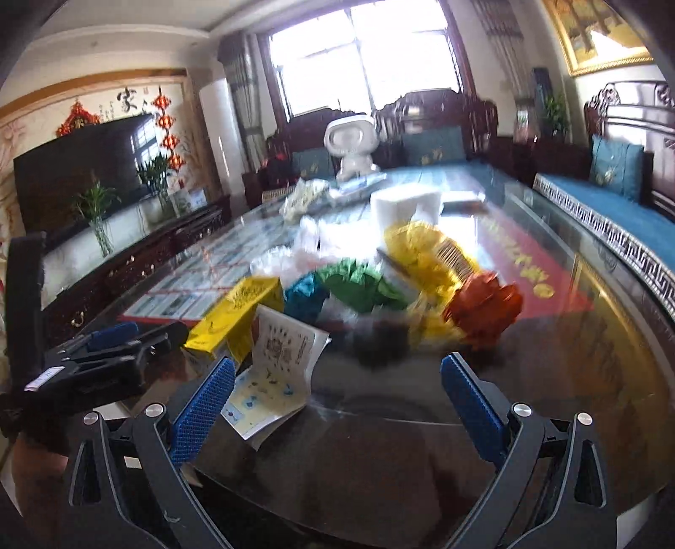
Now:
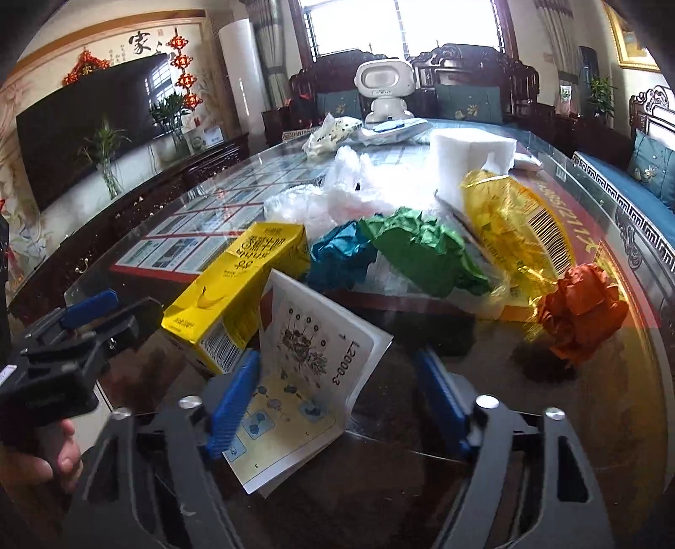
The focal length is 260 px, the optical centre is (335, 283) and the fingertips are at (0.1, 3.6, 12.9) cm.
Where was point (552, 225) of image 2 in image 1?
[455, 252]
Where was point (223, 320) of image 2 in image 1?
[227, 340]
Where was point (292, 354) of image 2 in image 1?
[272, 354]
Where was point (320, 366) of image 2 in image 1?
[288, 356]
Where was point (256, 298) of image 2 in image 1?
[248, 326]
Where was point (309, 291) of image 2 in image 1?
[281, 315]
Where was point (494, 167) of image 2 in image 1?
[423, 215]
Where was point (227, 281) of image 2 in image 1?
[228, 316]
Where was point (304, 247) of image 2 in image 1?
[279, 292]
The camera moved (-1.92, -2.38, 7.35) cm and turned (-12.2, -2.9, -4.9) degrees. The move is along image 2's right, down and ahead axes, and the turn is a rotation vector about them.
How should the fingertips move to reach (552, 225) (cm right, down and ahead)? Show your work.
Match in image 1: (455, 252)
Lens distortion: too large to triangulate
Depth ≈ 11.8 cm
Right of the camera ≈ 13.7 cm
Down from the camera ≈ -3.7 cm
Offset = (right, down, depth) - fingertips = (13.7, -3.7, 11.8) - (0.1, 3.6, 12.9) = (13.6, -7.3, -1.1) cm
Between the fingers? no
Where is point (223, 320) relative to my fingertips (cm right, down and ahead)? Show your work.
Match in image 1: (227, 340)
Lens distortion: small
With the camera's turn undone = (227, 340) rotated by (12.2, 2.9, 4.9) degrees = (242, 275)
Shift in y = 275 - 320 = -45 px
Pixels from centre = 275 - 283 = -8 px
Depth = (focal length · move down - pixels from centre · move ahead) / shift = (260 · (-2.38) - (-8) · 7.35) / (-45) = (-618.8 - (-58.8)) / (-45) = -560 / (-45) = 12.4 cm
Right of the camera ≈ -5.8 cm
Down from the camera ≈ 1.9 cm
Offset = (right, down, depth) - fingertips = (-5.8, 1.9, 12.4) - (0.1, 3.6, 12.9) = (-5.9, -1.7, -0.5) cm
Between the fingers? no
